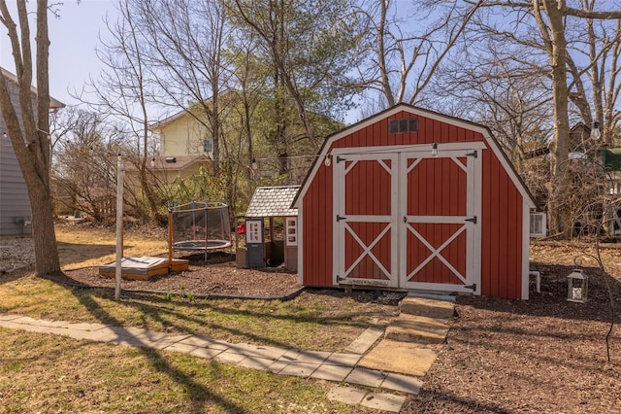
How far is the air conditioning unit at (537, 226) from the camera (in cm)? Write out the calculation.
Endpoints: (538, 211), (538, 238)
True size ≈ 39.6 cm
Apparent size = 238 − 211 = 27 px
Focal length ≈ 430 px
Distance from the camera = focal length × true size / apparent size = 430 × 39.6 / 27 = 630.7 cm
